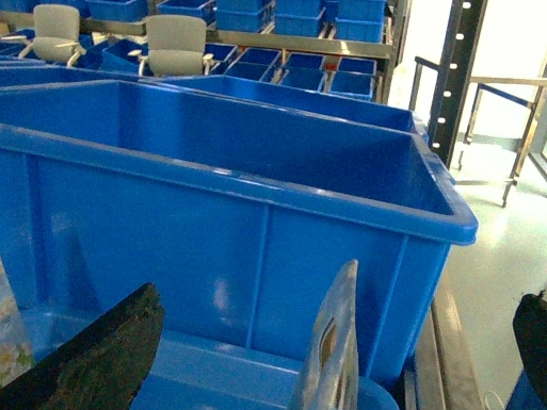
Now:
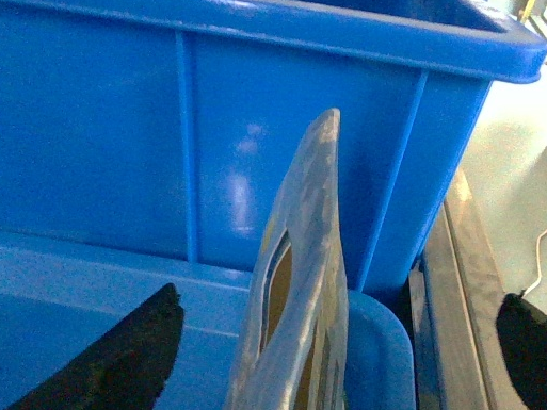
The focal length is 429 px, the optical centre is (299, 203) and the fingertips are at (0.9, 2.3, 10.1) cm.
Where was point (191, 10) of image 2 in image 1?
[277, 195]
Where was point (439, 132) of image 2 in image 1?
[417, 274]
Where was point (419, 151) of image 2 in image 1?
[405, 286]
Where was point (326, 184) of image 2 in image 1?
[351, 297]
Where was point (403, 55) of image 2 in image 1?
[393, 226]
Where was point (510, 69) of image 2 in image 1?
[457, 237]
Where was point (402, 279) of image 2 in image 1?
[397, 373]
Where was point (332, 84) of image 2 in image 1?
[351, 239]
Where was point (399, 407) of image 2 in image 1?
out of view
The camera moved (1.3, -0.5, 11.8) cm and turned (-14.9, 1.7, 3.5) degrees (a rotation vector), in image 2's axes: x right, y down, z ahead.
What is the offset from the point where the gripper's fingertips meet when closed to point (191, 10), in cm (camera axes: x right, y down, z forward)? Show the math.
In image 1: (277, 195)
Lens distortion: small
Corrected for the turn = (277, 195) rotated by (14.9, -1.7, -3.5) degrees = (259, 82)
Parallax in y = 82 − 10 = 72 px
Pixels from centre = 82 − 203 = -121 px
Depth = (focal length × move down − pixels from centre × move ahead) ÷ parallax = (429 × (-0.5) − (-121) × 11.8) ÷ 72 = (-214.5 − (-1427.8)) ÷ 72 = 1213.3 ÷ 72 = 16.9 cm
Right of the camera = (x − centre x) × depth ÷ focal length = (191 − 299) × 16.9 ÷ 429 = -4.3 cm
Down from the camera = (y − centre y) × depth ÷ focal length = (10 − 203) × 16.9 ÷ 429 = -7.6 cm
Offset = (right, down, depth) − fingertips = (-4.3, -7.6, 16.9) − (0.9, 2.3, 10.1) = (-5.2, -9.9, 6.8) cm
Is that point where the fingertips would close? no
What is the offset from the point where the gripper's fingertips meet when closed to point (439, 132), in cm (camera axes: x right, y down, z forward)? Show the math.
In image 1: (417, 274)
Lens distortion: small
Corrected for the turn = (417, 274) rotated by (14.9, -1.7, -3.5) degrees = (403, 155)
Parallax in x = 403 − 439 = -36 px
Pixels from centre = 403 − 299 = 104 px
Depth = (focal length × move right − pixels from centre × move ahead) ÷ parallax = (429 × 1.3 − 104 × 11.8) ÷ (-36) = (557.7 − 1227.2) ÷ (-36) = -669.5 ÷ (-36) = 18.6 cm
Right of the camera = (x − centre x) × depth ÷ focal length = (439 − 299) × 18.6 ÷ 429 = 6.1 cm
Down from the camera = (y − centre y) × depth ÷ focal length = (132 − 203) × 18.6 ÷ 429 = -3.1 cm
Offset = (right, down, depth) − fingertips = (6.1, -3.1, 18.6) − (0.9, 2.3, 10.1) = (5.2, -5.4, 8.5) cm
Is that point where the fingertips would close? no
